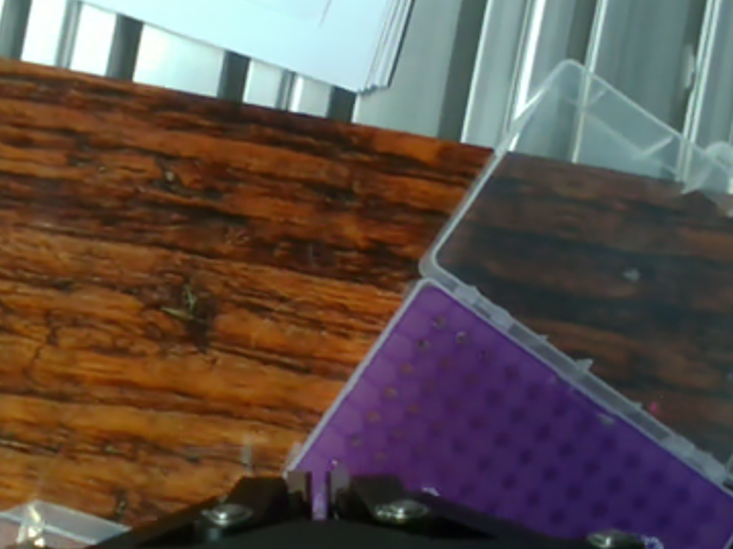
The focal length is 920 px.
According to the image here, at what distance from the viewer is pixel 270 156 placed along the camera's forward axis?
0.324 meters

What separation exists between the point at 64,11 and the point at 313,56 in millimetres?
90

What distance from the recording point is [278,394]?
0.325 meters

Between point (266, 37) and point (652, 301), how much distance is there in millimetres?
165

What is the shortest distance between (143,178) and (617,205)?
16.7 centimetres

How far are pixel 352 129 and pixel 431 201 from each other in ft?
0.125

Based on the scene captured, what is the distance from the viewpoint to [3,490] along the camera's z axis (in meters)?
0.320

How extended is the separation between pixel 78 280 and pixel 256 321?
0.209 feet

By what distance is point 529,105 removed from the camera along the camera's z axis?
0.325 metres

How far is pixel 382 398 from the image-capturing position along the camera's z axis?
283 mm

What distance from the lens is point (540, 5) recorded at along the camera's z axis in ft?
1.080

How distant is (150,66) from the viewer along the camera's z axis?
1.056 feet

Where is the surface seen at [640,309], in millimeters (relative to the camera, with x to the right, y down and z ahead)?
(96, 12, 330)

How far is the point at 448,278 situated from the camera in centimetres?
28.8

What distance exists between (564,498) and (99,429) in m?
0.158

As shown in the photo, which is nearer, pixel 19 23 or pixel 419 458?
pixel 419 458

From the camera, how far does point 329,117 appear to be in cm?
32.6

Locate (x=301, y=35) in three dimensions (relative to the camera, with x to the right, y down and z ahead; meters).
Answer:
(-0.023, -0.085, 0.323)

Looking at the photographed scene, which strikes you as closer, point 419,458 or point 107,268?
point 419,458

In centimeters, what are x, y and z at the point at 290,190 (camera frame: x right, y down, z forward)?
(-2.7, -3.0, 32.4)

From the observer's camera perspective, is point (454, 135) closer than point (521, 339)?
No
